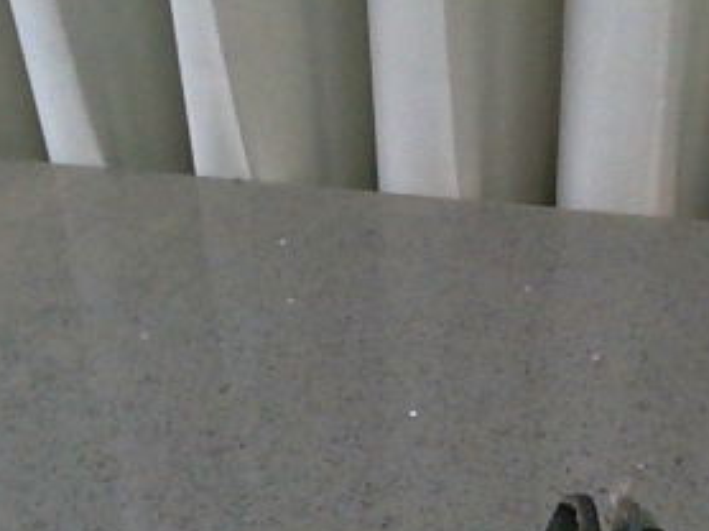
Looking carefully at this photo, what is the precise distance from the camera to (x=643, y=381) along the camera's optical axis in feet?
1.682

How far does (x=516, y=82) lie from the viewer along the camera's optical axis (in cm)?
69.4

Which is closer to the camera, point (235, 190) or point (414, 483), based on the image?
point (414, 483)

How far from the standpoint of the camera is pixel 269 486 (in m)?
0.461

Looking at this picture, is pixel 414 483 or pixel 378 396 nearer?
pixel 414 483

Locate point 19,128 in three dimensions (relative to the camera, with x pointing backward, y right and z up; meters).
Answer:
(-0.831, -0.254, 0.104)

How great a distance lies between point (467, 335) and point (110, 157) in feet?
1.161

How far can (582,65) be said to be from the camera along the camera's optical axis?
0.644 m

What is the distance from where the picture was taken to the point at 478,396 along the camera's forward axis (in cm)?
51.0

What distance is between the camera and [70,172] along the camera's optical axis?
2.569 feet

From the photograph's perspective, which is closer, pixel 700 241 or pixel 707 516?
pixel 707 516

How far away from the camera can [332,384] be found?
0.528m

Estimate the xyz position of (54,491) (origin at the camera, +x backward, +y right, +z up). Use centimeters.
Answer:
(-46.9, -13.1, -10.0)

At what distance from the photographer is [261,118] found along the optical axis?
0.727 meters

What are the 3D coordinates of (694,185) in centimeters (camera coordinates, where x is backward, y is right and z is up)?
(-69.0, 23.7, 5.7)

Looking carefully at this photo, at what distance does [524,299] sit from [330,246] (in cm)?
13.9

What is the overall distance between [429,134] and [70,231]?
244 millimetres

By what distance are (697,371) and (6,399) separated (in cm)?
35.2

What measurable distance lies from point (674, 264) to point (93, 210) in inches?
15.40

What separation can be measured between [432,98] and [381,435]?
271 mm

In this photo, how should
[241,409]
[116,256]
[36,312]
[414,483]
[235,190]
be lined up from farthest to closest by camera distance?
[235,190] > [116,256] > [36,312] > [241,409] > [414,483]

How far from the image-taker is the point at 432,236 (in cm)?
66.9

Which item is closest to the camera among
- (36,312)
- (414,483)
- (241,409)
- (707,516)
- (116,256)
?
(707,516)
